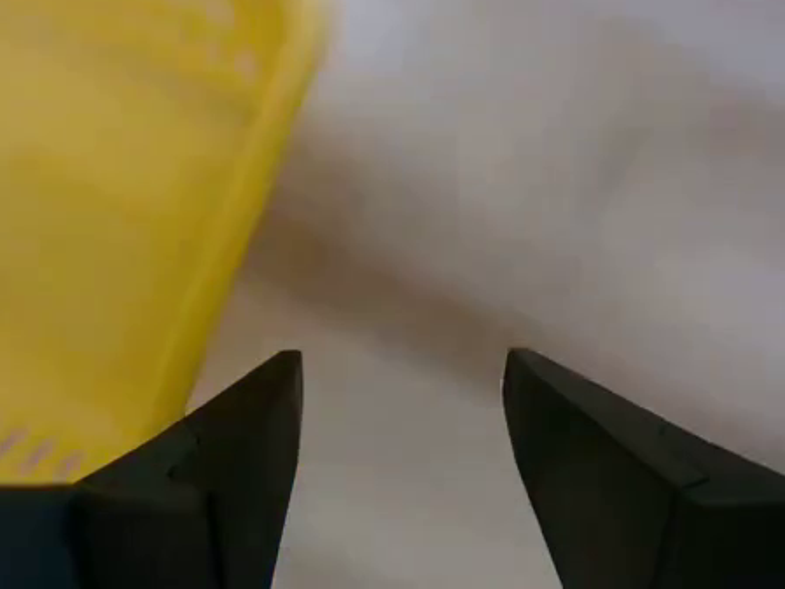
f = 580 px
- How far should I advance the hand so its fingertips are level with the yellow basket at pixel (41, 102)? In mm, please. Digits only.
= 43
- How far to the side of the end effector does the yellow basket lie? In mm, please. Digits only. Use signs: + is left.
= 83
- Find how much the yellow basket is above or below the end effector axis, per the wrist camera. In mm, please. Digits only. Use signs: + is down.
= -47
